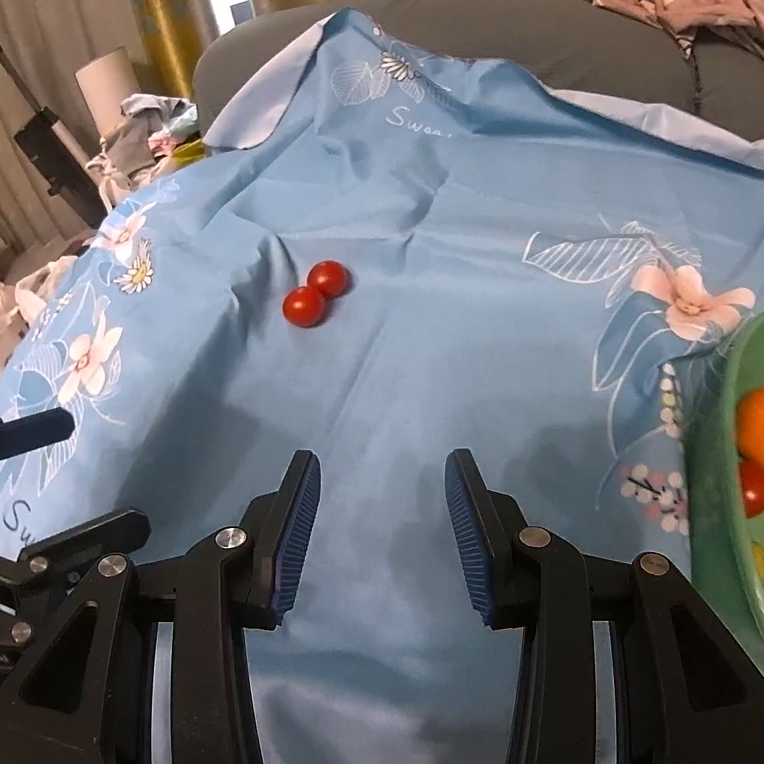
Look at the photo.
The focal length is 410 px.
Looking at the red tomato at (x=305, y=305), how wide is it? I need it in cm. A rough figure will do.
About 3 cm across.
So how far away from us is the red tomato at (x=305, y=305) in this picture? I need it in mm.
Approximately 272 mm.
